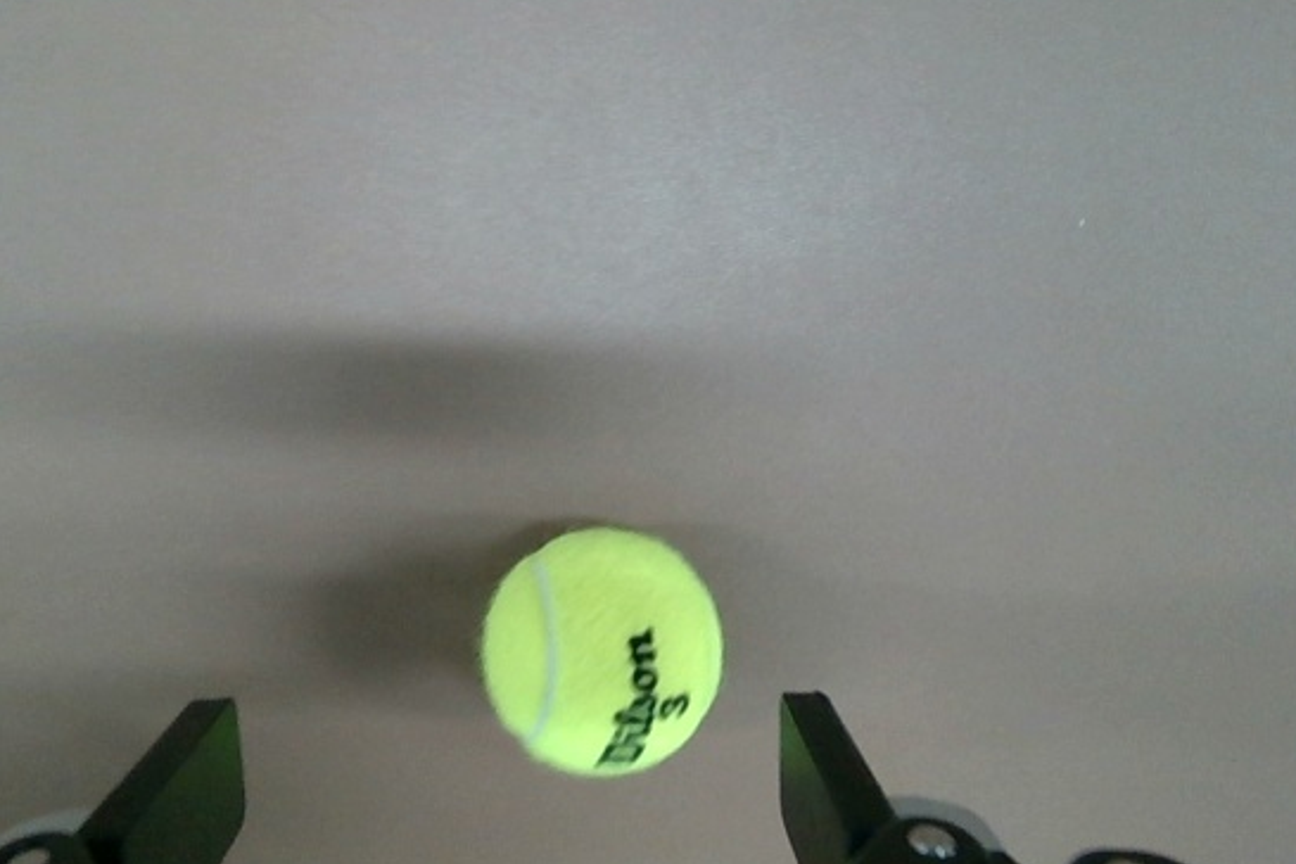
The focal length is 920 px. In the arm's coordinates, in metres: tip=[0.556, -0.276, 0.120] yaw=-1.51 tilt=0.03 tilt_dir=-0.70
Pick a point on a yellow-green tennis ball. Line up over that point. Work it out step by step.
Yellow-green tennis ball: pixel (601, 630)
Where the gripper would land: (523, 565)
Offset right in the picture ≈ 0.020 m
Offset up in the picture ≈ -0.012 m
Picture right, in the arm's axes = (cos(yaw), sin(yaw)) = (cos(-1.51), sin(-1.51)) = (0.061, -0.998)
Picture up, in the arm's axes = (-sin(yaw), cos(yaw)) = (0.998, 0.061)
Move = offset right × picture right + offset up × picture up = 0.020 × (0.061, -0.998) + (-0.012) × (0.998, 0.061) = (-0.011, -0.021) m
Target = tip + move = (0.556, -0.276) + (-0.011, -0.021) = (0.545, -0.297) m
Distance to move = √((-0.011)² + (-0.021)²) = 0.024 m
Lined up before the move (within 0.02 m)? 0.024 ≥ 0.02, so no
